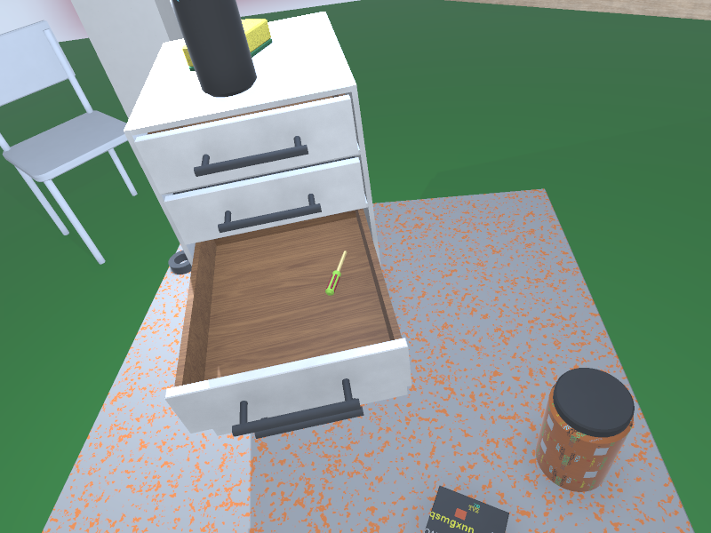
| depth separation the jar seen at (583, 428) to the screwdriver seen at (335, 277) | 16 cm |
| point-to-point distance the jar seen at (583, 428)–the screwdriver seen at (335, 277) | 34 cm |
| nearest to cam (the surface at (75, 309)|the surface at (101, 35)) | the surface at (75, 309) |
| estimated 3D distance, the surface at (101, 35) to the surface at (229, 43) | 240 cm |
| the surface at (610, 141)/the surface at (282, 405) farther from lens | the surface at (610, 141) |
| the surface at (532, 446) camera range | 63 cm |
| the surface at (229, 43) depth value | 53 cm |
